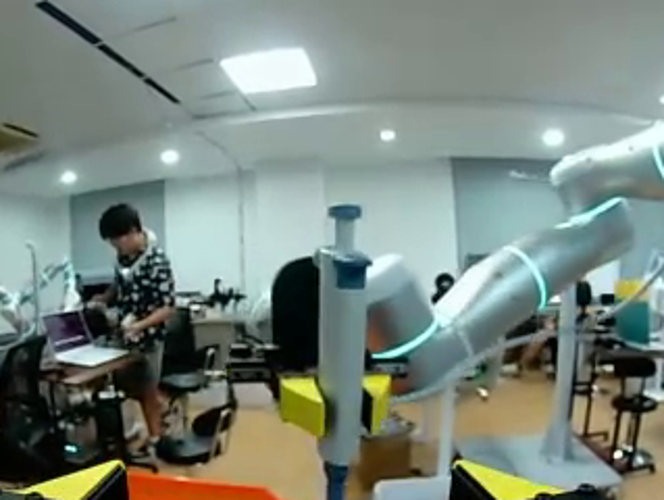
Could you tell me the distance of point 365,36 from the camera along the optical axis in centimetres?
265.1

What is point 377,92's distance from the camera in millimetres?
3601

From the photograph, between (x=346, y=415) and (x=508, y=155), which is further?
(x=508, y=155)

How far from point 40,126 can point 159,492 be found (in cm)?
387.2

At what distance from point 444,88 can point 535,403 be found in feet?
9.071

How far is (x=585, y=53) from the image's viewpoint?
2.583 meters

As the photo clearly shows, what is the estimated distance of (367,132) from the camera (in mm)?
4336

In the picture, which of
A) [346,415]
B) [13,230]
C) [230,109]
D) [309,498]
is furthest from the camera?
[13,230]

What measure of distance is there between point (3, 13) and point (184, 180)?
397.4 cm

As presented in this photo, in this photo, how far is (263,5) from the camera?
2202mm

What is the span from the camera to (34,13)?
1727mm

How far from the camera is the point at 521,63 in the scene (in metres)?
2.897

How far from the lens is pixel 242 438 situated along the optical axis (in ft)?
9.270

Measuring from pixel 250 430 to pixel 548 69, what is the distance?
3557mm

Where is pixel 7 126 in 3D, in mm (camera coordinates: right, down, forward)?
(-2767, -1199, 2996)

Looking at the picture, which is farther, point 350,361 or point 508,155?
point 508,155

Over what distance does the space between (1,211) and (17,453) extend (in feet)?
15.366

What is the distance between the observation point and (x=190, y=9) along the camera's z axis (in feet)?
6.980

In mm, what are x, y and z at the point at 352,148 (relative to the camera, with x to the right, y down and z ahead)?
(245, -1131, 4863)

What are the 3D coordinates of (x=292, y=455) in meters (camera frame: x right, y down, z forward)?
(-0.231, 1.281, 2.553)

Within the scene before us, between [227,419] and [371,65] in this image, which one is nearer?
[227,419]

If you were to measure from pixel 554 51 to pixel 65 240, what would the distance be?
21.276 feet

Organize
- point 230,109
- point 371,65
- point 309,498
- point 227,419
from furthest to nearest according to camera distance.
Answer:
point 230,109 > point 371,65 > point 309,498 > point 227,419
